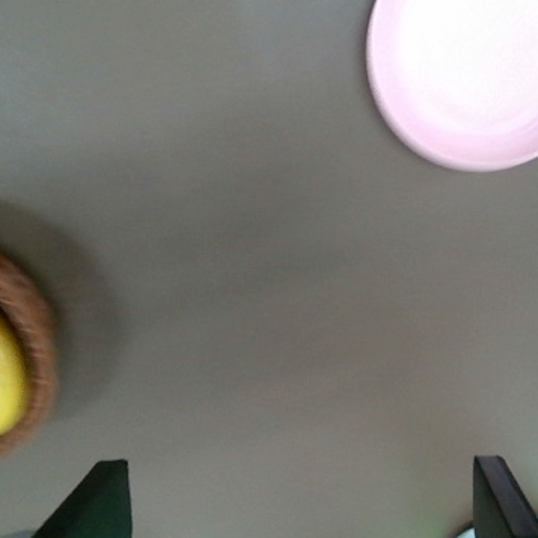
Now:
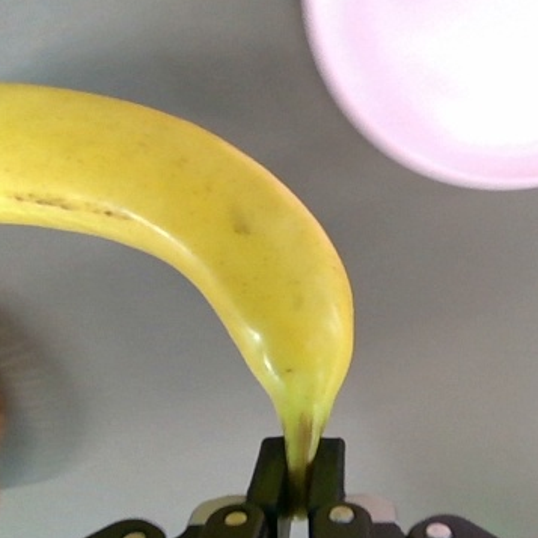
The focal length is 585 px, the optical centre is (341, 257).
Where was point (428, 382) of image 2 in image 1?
[405, 326]
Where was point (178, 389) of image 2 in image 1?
[211, 327]
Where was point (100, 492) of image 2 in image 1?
[114, 435]
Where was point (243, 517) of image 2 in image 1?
on the gripper
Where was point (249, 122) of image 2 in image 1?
[311, 115]
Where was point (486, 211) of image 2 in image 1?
[456, 190]
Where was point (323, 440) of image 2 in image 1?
on the gripper
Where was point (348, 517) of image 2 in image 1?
on the gripper
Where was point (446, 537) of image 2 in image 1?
on the gripper
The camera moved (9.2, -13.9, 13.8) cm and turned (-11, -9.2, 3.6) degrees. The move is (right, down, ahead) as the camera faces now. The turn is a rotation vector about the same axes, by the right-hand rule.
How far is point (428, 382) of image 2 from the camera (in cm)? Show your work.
In image 1: (405, 326)
Lens distortion: small
Without the rotation = (405, 326) rotated by (11, 9.2, -3.6) degrees = (503, 206)
Disparity in y = 206 - 382 = -176 px
Pixels from centre = 206 - 257 = -51 px
Depth = (focal length * move down - pixels from centre * move ahead) / disparity = (585 * (-13.9) - (-51) * 13.8) / (-176) = (-8131.5 - (-703.8)) / (-176) = -7427.7 / (-176) = 42.2 cm
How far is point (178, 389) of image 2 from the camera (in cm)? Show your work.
In image 1: (211, 327)
Lens distortion: small
Without the rotation = (211, 327) rotated by (11, 9.2, -3.6) degrees = (309, 219)
Disparity in y = 219 - 389 = -170 px
Pixels from centre = 219 - 257 = -38 px
Depth = (focal length * move down - pixels from centre * move ahead) / disparity = (585 * (-13.9) - (-38) * 13.8) / (-170) = (-8131.5 - (-524.4)) / (-170) = -7607.1 / (-170) = 44.7 cm
